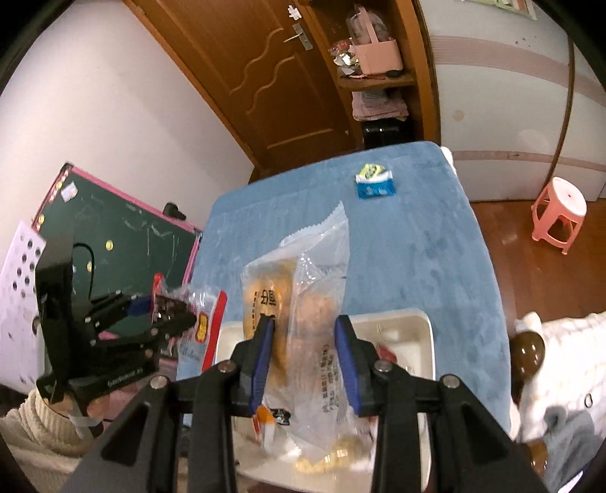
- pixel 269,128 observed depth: 146.8cm.
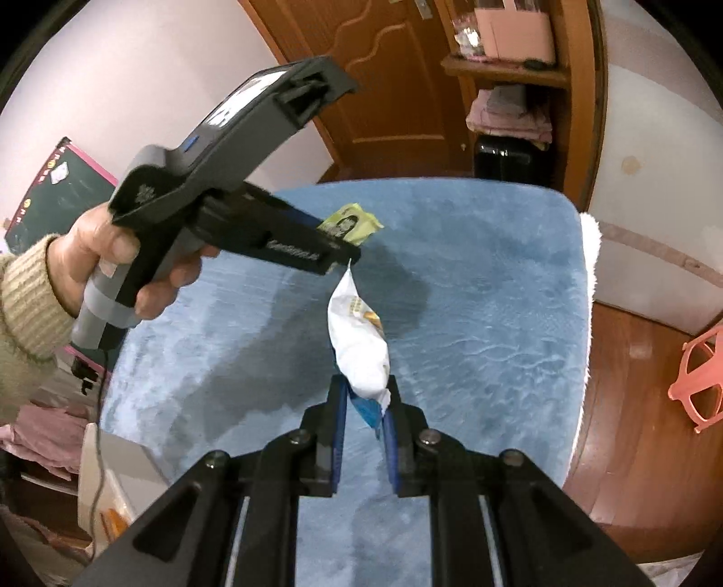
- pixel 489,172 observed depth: 75.9cm.
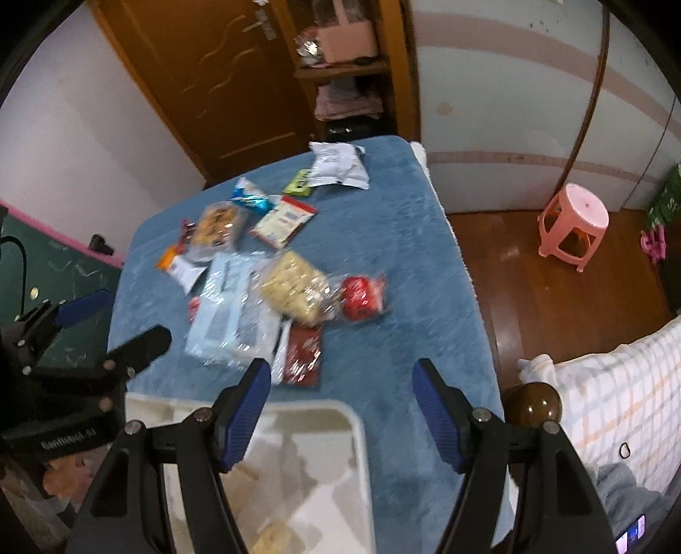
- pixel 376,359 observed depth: 27.2cm.
